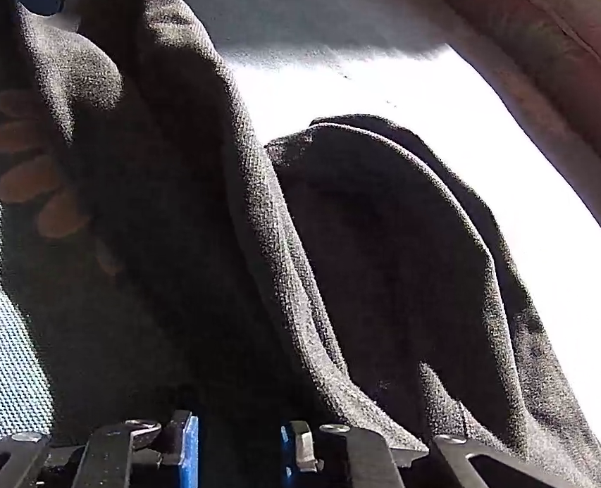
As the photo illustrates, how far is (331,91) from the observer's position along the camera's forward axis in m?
0.32

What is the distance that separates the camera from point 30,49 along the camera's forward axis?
195mm

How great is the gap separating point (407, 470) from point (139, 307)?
110mm

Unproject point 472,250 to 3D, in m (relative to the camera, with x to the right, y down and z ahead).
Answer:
(0.064, 0.002, 0.187)

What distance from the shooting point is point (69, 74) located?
20.1 cm

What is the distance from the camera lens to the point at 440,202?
0.630 ft

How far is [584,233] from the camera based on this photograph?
1.340ft

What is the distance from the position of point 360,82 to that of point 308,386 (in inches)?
10.51

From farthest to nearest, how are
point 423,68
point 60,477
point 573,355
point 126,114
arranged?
point 423,68, point 573,355, point 126,114, point 60,477

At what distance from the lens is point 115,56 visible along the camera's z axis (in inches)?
8.95

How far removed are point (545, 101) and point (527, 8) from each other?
16.4cm

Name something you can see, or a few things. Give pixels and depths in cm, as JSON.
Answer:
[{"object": "garment", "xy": [365, 236], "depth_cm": 20.9}]

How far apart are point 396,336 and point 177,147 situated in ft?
0.35

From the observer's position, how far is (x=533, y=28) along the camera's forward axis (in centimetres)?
67.6

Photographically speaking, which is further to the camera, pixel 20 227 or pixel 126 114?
pixel 126 114

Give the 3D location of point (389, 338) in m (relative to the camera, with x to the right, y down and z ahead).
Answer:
(0.031, 0.033, 0.180)

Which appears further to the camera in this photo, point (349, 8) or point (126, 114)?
point (349, 8)

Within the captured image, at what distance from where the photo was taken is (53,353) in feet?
0.46
